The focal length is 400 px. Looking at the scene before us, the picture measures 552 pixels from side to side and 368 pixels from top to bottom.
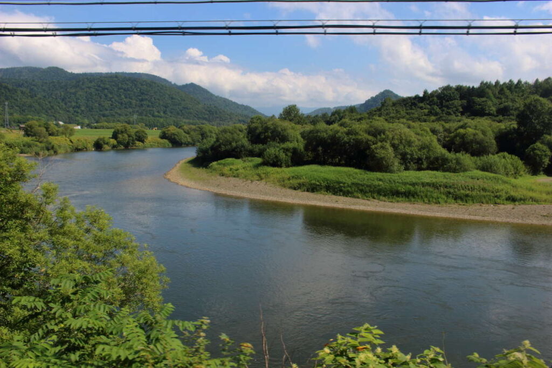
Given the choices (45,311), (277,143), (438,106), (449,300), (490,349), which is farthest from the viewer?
(438,106)

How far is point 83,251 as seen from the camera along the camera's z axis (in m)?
10.0

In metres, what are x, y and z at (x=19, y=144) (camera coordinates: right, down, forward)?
(-6.72, -1.04, 10.41)

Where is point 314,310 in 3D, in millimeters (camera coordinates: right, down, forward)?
(1216, 3979, 12555)

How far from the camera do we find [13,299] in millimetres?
4855

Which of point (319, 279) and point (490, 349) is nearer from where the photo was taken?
point (490, 349)

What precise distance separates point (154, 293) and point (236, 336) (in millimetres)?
2568

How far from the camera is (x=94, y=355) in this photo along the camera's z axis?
4078mm

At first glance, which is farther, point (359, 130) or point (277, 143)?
point (277, 143)

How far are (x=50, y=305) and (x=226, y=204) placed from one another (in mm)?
24997

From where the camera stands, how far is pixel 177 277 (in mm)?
14562

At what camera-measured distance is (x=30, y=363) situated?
3393 mm

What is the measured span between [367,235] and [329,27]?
16506 millimetres

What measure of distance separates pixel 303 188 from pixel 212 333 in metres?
23.6

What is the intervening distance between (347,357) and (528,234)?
23.6 m

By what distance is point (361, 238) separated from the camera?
21062mm

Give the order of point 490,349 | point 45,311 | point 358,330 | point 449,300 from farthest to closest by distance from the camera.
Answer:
point 449,300
point 490,349
point 45,311
point 358,330

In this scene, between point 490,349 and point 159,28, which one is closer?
point 159,28

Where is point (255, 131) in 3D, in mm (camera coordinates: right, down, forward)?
(-2362, -6109, 46500)

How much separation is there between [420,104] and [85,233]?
6068cm

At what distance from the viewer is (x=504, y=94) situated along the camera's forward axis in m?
62.1

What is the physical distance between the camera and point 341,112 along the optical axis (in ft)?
248

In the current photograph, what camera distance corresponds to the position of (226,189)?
35438 mm
